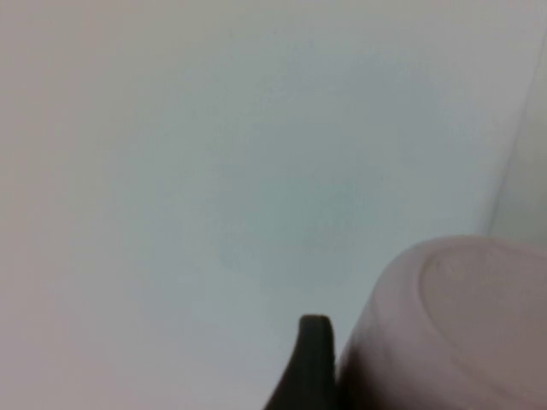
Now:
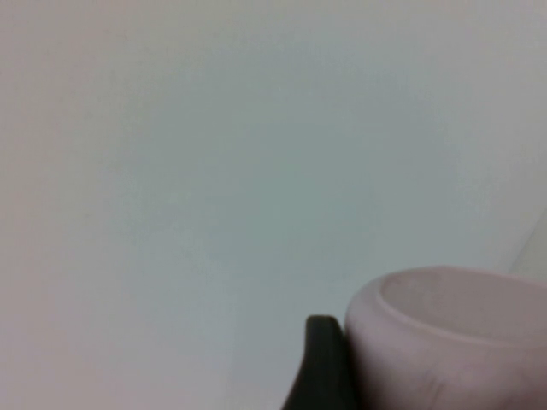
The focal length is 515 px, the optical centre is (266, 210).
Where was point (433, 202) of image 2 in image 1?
[418, 94]
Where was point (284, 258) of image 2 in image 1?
[278, 194]
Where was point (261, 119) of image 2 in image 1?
[211, 59]
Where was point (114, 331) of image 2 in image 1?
[135, 306]
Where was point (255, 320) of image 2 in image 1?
[267, 261]
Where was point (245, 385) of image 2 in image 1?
[277, 324]
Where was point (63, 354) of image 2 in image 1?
[94, 339]
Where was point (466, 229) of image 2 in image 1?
[461, 112]
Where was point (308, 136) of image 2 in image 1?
[265, 63]
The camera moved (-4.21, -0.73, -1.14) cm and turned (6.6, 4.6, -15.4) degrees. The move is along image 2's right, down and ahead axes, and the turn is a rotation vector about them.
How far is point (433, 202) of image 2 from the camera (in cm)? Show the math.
Match in image 1: (418, 94)
Lens distortion: small
Without the rotation = (418, 94) rotated by (-6.6, -4.6, 15.4) degrees = (389, 193)
Shift in x = 389 - 433 = -44 px
Pixels from centre = 389 - 266 = 123 px
Depth = (focal length * move right - pixels from centre * move ahead) / shift = (515 * (-4.21) - 123 * (-1.14)) / (-44) = (-2168.15 - (-140.22)) / (-44) = -2027.93 / (-44) = 46.1 cm
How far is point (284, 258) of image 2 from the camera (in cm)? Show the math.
Match in image 1: (278, 194)
Lens distortion: small
Without the rotation = (278, 194) rotated by (-6.6, -4.6, 15.4) degrees = (233, 251)
Shift in x = 233 - 284 = -51 px
Pixels from centre = 233 - 266 = -33 px
Depth = (focal length * move right - pixels from centre * move ahead) / shift = (515 * (-4.21) - (-33) * (-1.14)) / (-51) = (-2168.15 - 37.62) / (-51) = -2205.77 / (-51) = 43.3 cm
